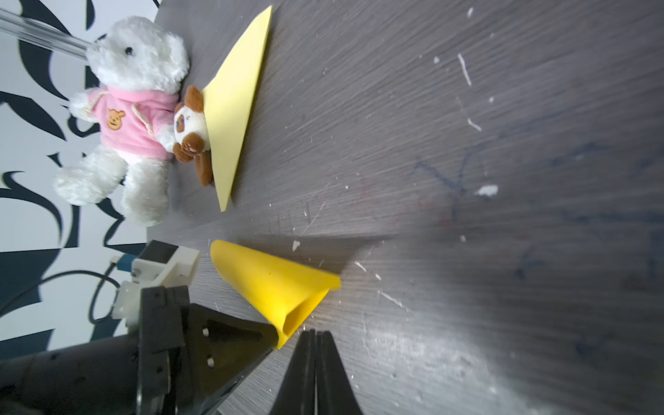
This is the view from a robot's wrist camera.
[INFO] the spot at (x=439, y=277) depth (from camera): 0.12 m.
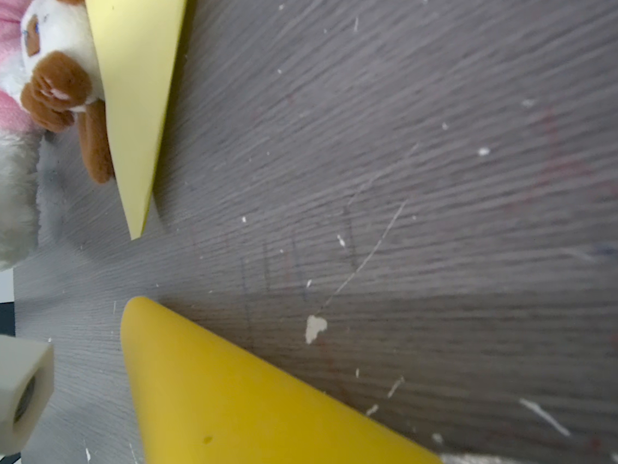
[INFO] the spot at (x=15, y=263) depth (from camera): 0.35 m.
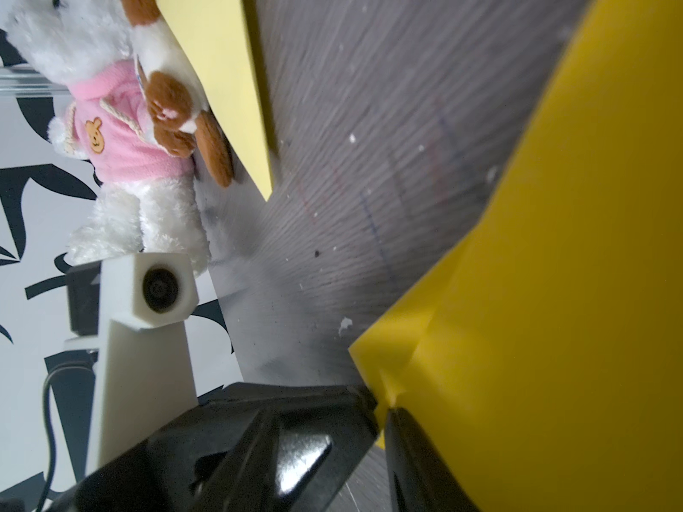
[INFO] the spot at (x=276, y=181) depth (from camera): 0.14 m.
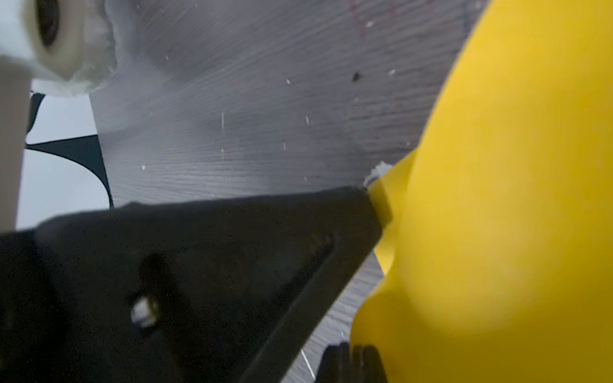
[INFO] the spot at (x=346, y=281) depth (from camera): 0.11 m.
